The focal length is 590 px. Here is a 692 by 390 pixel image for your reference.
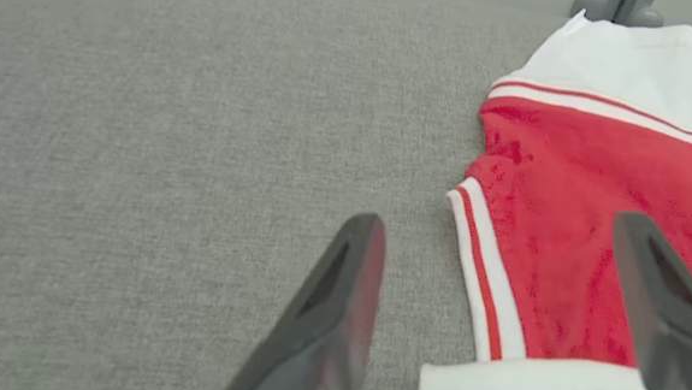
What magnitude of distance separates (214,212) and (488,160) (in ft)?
0.322

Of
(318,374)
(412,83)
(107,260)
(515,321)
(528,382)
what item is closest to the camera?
(318,374)

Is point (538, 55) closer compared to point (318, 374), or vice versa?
point (318, 374)

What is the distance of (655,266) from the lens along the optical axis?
7.9 centimetres

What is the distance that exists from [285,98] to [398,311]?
112mm

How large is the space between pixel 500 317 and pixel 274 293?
0.231ft

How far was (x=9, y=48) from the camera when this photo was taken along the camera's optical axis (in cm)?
27.8

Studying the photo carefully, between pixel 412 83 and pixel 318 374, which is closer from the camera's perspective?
pixel 318 374

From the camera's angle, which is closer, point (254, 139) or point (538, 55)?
point (254, 139)

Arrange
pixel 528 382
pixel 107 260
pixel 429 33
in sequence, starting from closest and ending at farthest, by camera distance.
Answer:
pixel 528 382 → pixel 107 260 → pixel 429 33

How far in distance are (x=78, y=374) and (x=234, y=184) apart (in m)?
0.076

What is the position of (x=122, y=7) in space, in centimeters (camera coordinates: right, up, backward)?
(-9.9, 8.7, -30.6)

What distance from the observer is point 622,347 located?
6.71 inches

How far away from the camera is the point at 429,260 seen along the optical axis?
203 mm

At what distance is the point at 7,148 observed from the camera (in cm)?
23.5

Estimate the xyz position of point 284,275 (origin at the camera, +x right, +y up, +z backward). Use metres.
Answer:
(-0.018, -0.025, -0.199)

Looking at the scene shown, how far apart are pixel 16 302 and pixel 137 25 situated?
0.483 ft

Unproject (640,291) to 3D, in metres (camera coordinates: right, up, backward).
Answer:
(0.042, -0.014, -0.078)

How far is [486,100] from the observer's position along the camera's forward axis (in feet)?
0.829

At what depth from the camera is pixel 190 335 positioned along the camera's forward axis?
7.31 inches

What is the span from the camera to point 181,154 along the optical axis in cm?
23.4

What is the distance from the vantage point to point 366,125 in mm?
251
